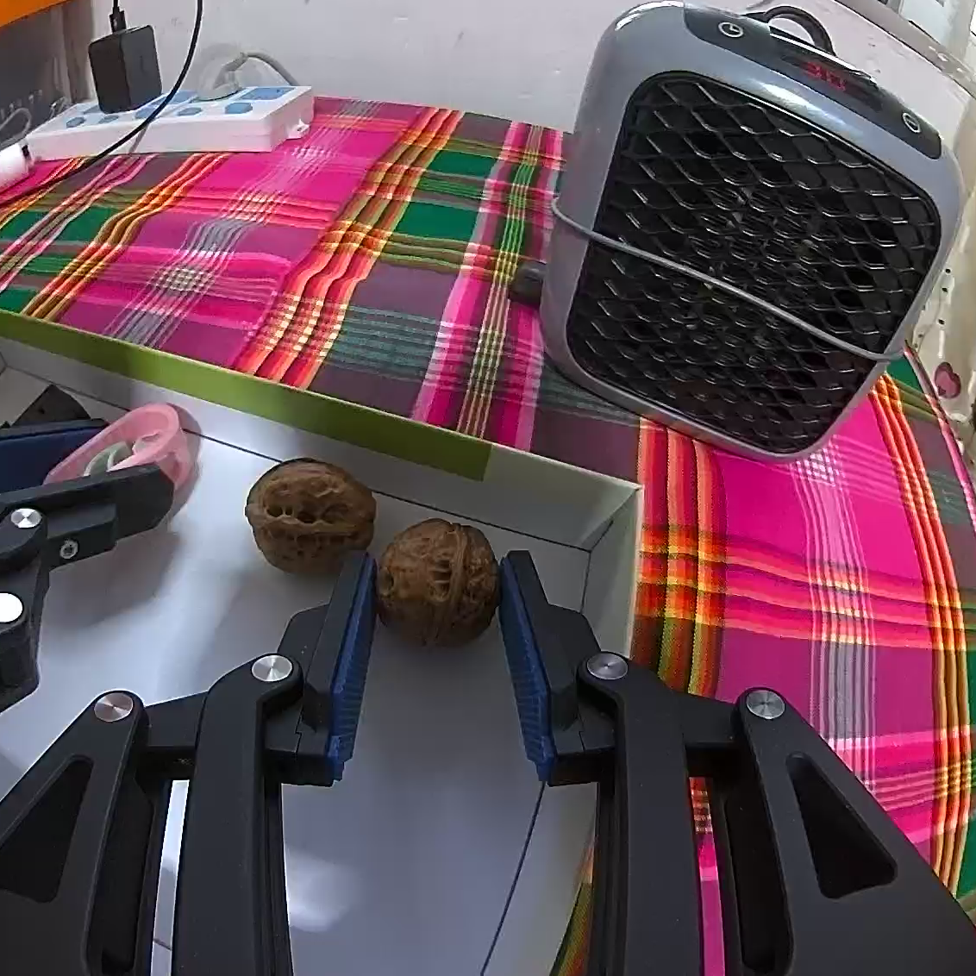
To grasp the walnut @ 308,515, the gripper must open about 1.2 in.
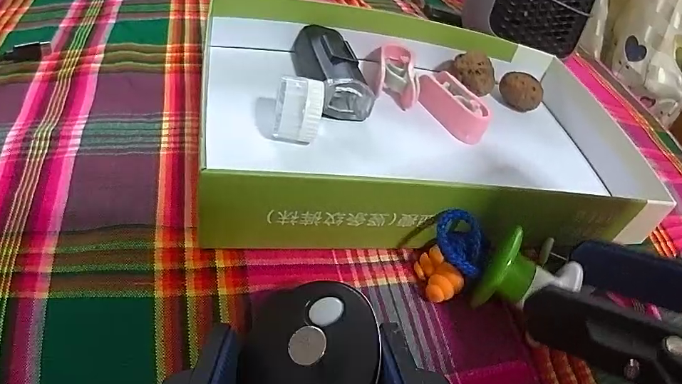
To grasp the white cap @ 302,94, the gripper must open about 0.7 in.
